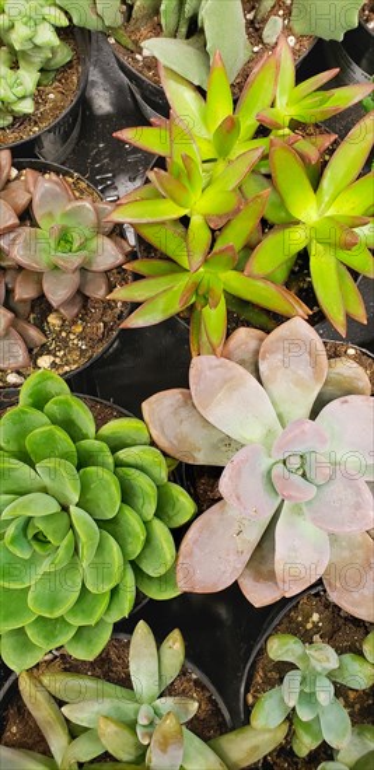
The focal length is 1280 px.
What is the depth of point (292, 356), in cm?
49.7
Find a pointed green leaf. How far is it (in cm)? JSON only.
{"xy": [144, 664], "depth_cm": 50.7}
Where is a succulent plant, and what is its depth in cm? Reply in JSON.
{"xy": [202, 277], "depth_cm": 53.3}
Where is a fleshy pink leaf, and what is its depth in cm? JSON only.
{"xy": [293, 368], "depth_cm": 49.8}
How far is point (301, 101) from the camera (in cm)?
54.0
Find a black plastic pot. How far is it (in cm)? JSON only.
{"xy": [156, 93], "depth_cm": 59.6}
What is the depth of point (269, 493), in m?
0.49
